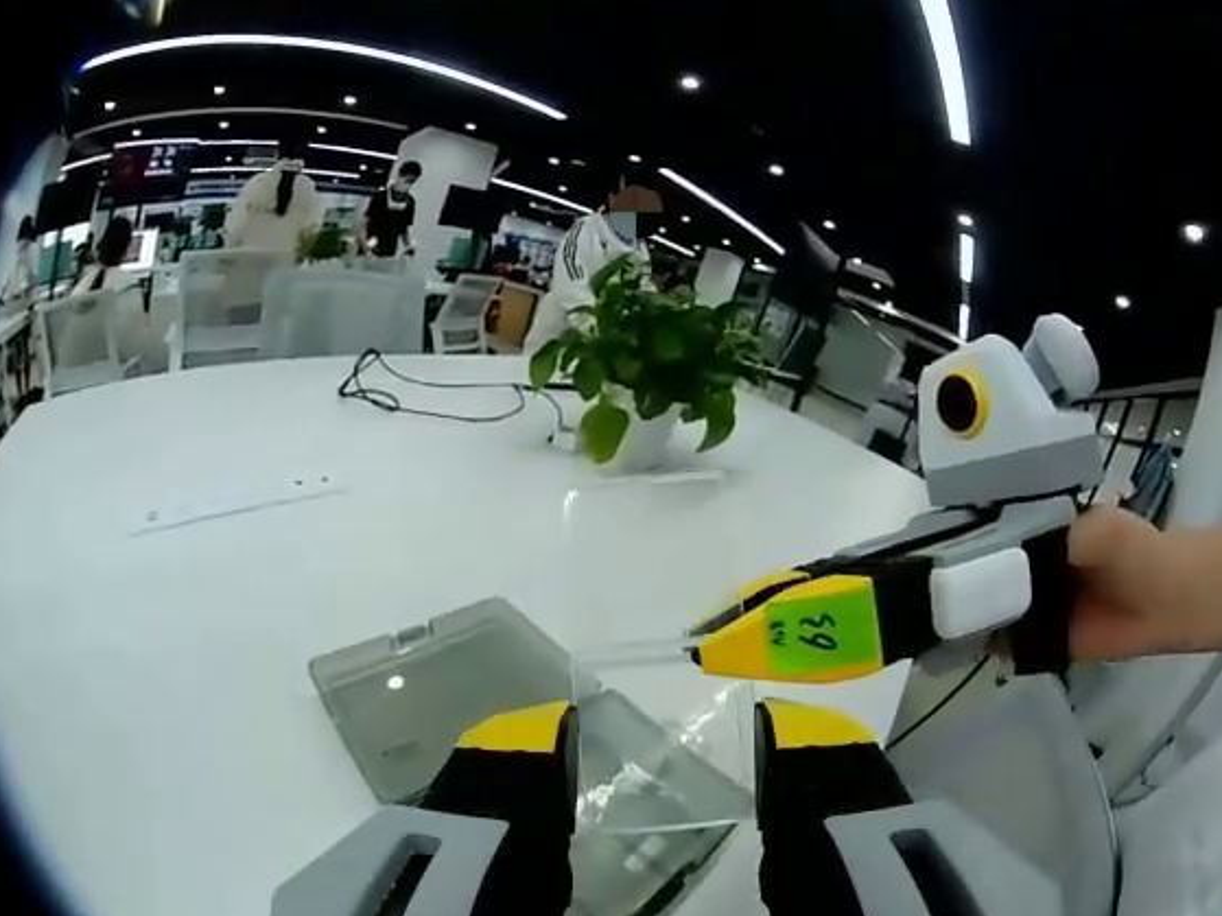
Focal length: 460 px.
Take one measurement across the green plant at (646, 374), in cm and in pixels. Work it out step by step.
Physical size ≈ 26.7 cm
Opposite edges: (588, 452), (700, 304)
Size in the image = √((700 − 588)² + (452 − 304)²) = 186 px
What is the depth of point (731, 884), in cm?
20.0
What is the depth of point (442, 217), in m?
2.714
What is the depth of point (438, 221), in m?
2.735
